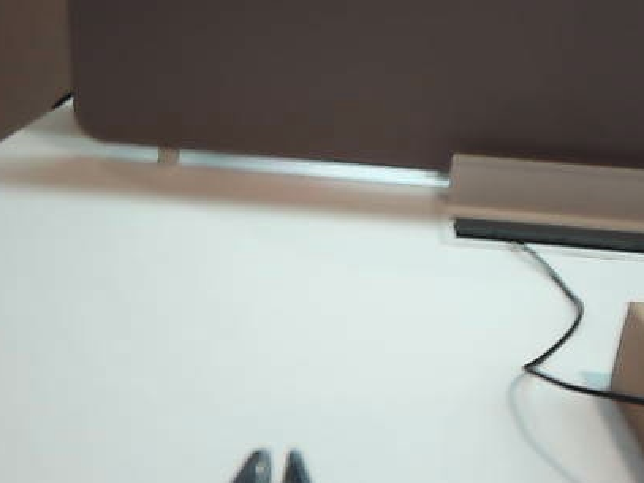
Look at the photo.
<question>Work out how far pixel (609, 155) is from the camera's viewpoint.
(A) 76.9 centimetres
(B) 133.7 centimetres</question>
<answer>(A)</answer>
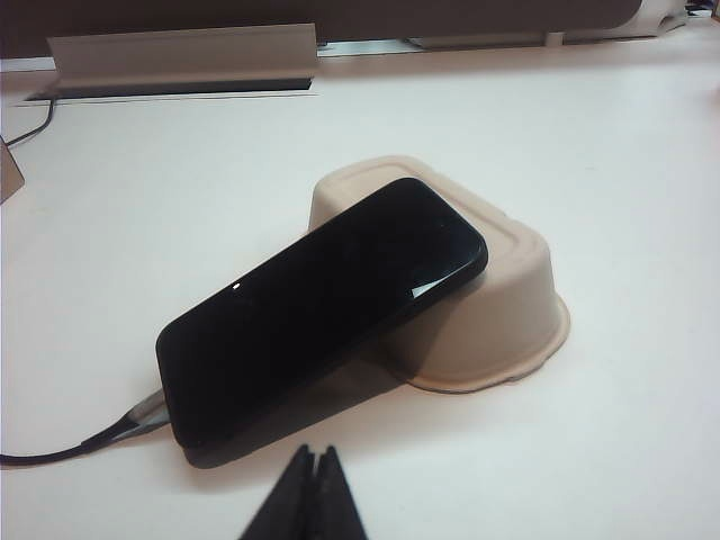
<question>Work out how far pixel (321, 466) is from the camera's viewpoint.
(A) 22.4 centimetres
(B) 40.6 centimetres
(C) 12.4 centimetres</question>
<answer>(A)</answer>
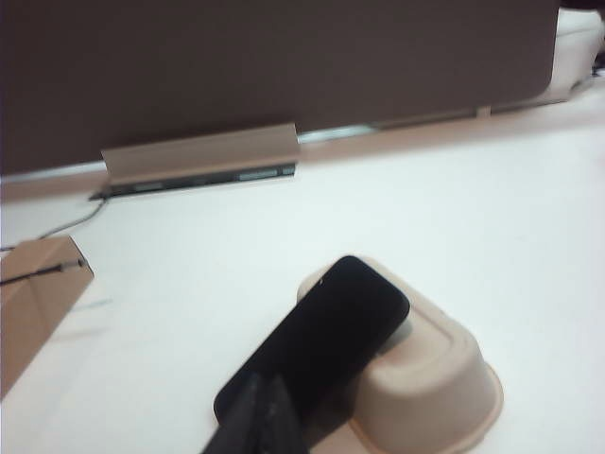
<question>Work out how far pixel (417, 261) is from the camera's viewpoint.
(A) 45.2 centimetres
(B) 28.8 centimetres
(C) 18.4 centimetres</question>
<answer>(A)</answer>
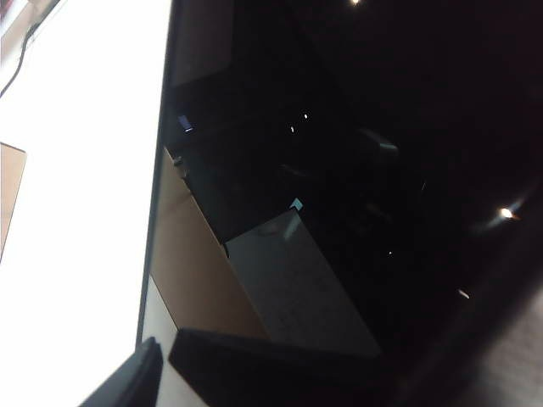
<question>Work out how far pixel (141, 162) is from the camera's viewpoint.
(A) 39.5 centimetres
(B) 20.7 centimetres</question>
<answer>(B)</answer>
